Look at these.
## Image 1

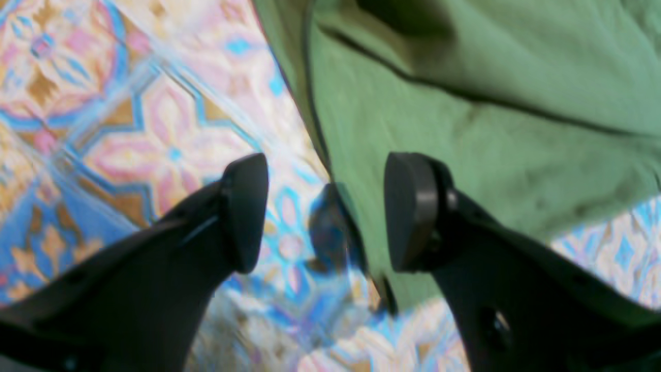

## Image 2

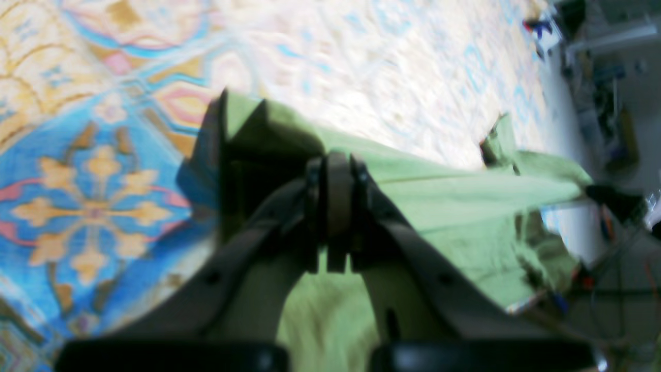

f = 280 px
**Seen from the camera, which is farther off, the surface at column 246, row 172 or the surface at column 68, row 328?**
The surface at column 246, row 172

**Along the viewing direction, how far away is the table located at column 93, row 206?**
13.5cm

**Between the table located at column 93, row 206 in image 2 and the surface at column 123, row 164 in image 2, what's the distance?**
2.5cm

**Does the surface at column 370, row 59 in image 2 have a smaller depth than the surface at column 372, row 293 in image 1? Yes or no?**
No

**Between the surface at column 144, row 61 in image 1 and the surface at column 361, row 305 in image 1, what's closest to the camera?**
The surface at column 144, row 61 in image 1

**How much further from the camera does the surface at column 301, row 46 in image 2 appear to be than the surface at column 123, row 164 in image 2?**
9.1cm

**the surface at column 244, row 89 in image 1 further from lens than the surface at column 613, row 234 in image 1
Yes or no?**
No

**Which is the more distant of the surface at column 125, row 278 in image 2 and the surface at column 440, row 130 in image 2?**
The surface at column 440, row 130 in image 2

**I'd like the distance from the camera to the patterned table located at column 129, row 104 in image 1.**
15.5cm

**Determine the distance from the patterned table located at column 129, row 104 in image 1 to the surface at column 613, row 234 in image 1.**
39.8cm

